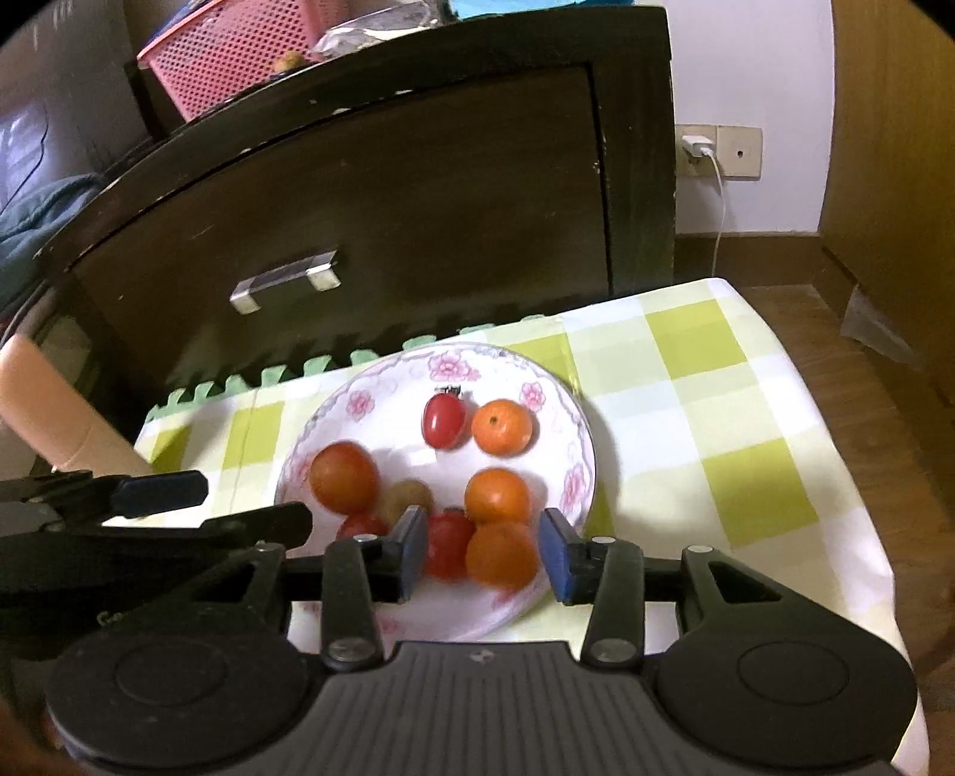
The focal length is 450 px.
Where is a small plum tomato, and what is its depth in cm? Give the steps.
Location: (444, 419)
Endpoints: (440, 449), (449, 393)
Span in pixels = sqrt((449 - 440)^2 + (449 - 393)^2) = 57 px
True span ≈ 3.3 cm
Distance from the camera = focal length * true span / span in pixels = 450 * 3.3 / 57 = 26.1 cm
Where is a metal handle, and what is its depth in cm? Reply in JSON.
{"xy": [285, 281], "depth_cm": 28.0}
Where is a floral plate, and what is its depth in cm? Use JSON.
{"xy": [561, 412], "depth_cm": 23.4}
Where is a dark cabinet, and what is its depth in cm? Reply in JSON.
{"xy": [417, 226], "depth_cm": 26.9}
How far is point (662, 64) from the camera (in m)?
0.17
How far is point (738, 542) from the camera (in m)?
0.19
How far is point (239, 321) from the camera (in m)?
0.33
